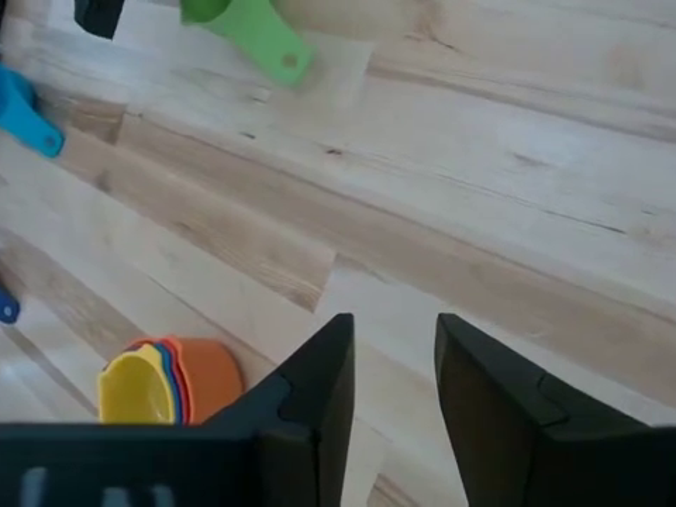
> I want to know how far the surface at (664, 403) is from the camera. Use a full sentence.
From the lens, the surface at (664, 403) is about 19.7 centimeters away.
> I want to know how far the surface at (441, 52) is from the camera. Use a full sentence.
From the lens, the surface at (441, 52) is about 26.7 centimeters away.
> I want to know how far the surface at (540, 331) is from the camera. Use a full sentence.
From the lens, the surface at (540, 331) is about 22.7 centimeters away.
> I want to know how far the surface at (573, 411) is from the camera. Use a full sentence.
From the lens, the surface at (573, 411) is about 6.1 centimeters away.
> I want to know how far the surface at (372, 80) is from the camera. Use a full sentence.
From the lens, the surface at (372, 80) is about 29.0 centimeters away.
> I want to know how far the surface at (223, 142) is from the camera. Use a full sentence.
From the lens, the surface at (223, 142) is about 35.5 centimeters away.
